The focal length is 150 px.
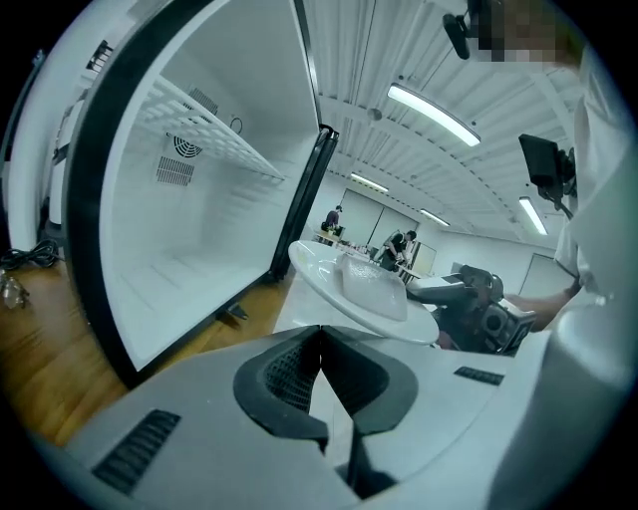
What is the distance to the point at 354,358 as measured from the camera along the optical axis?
7.0 cm

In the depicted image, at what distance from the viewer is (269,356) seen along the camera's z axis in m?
0.06

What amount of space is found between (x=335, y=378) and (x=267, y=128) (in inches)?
22.70

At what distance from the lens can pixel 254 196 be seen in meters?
0.43

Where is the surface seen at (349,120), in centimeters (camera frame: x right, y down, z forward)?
(66.9, -332.2, 296.1)

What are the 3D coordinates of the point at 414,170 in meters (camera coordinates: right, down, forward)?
(2.815, -2.569, 3.859)

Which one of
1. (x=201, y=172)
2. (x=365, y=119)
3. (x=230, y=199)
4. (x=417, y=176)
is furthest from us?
(x=417, y=176)

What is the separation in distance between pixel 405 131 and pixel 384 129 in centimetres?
48.1

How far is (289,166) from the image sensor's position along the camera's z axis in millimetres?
404

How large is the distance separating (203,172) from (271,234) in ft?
0.91

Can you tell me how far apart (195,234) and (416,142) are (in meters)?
4.29

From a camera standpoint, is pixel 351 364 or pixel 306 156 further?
pixel 306 156

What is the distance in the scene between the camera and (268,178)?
0.42 m

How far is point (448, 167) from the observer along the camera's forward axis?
112.30 inches

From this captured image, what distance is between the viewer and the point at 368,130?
10.170 feet

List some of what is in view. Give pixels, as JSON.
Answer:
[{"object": "wire shelf", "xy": [214, 125]}]

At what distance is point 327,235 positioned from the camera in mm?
4515
